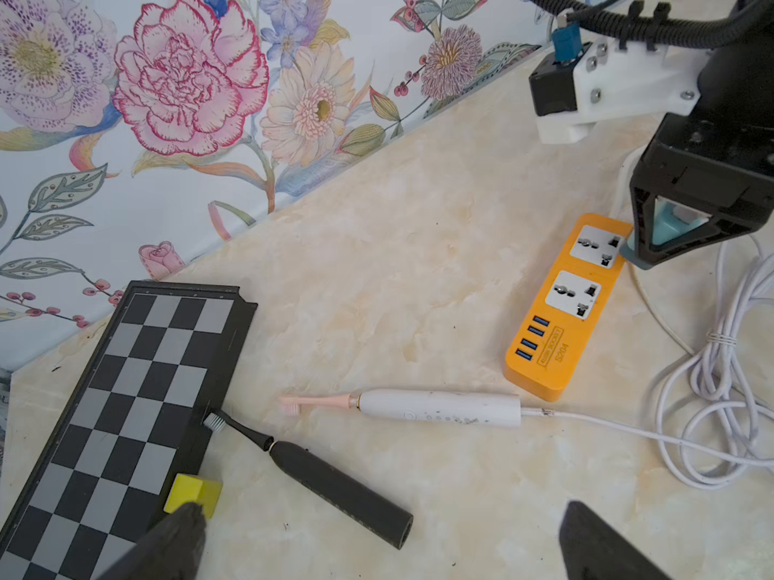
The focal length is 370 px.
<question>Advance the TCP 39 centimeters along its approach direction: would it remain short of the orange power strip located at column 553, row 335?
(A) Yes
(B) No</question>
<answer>B</answer>
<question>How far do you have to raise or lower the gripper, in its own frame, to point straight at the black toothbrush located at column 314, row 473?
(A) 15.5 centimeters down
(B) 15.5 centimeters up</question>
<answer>A</answer>
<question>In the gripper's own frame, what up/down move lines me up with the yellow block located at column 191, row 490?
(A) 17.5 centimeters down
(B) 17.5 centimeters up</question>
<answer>A</answer>
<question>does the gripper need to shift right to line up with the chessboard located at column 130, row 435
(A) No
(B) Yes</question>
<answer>A</answer>
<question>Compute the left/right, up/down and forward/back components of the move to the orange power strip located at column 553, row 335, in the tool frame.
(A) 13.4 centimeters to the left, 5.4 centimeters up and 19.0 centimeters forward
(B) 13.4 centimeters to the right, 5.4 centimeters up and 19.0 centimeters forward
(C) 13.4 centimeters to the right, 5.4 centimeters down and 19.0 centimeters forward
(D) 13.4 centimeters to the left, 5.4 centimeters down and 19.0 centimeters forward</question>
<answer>C</answer>
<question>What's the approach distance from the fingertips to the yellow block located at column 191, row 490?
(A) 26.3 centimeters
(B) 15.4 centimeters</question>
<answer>B</answer>
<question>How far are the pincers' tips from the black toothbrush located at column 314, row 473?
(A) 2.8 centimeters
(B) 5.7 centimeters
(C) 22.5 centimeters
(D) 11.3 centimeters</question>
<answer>C</answer>
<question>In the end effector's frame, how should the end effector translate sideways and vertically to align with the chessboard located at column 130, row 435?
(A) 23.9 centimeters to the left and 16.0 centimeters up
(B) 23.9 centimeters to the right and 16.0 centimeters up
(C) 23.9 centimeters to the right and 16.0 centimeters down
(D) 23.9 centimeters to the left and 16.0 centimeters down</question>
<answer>D</answer>
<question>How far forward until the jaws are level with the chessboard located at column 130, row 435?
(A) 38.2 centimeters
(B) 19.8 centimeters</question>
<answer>B</answer>
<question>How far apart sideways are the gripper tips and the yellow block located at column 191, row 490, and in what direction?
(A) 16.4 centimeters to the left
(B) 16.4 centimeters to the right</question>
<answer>A</answer>
